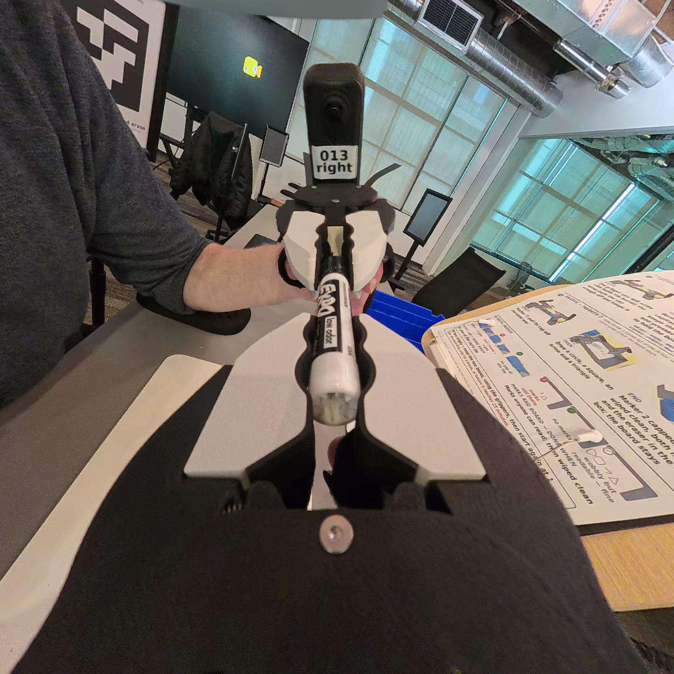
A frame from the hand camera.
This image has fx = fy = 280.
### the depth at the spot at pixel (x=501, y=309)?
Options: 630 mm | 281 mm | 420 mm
420 mm

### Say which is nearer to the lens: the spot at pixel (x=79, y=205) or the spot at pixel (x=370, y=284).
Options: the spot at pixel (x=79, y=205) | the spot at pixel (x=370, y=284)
the spot at pixel (x=370, y=284)

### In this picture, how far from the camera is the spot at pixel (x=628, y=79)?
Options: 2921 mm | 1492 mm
2921 mm

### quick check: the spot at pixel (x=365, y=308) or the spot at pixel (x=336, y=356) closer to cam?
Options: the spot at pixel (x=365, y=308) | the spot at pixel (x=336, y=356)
the spot at pixel (x=336, y=356)

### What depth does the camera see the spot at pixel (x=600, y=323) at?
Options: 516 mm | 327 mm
327 mm

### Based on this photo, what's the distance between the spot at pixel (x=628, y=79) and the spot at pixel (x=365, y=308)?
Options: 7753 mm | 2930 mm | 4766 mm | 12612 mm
4766 mm

